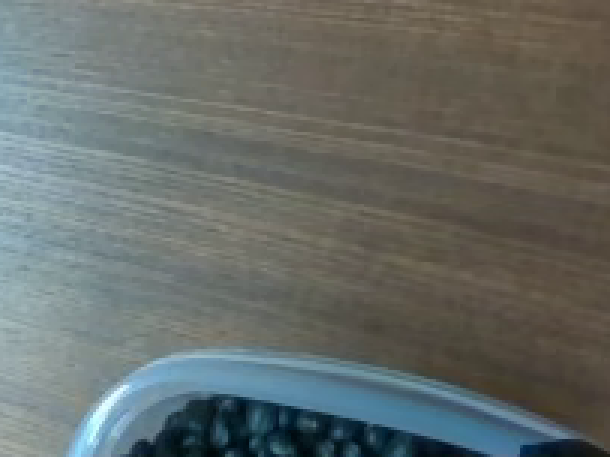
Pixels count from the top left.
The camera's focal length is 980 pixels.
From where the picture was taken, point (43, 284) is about 35.7cm away.
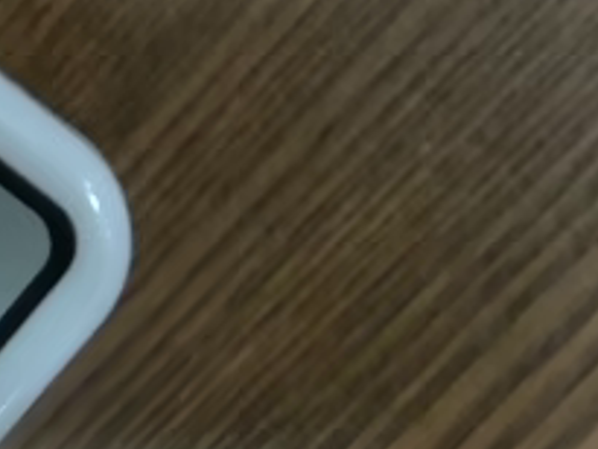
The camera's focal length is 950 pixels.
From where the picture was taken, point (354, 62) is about 10.7cm away.
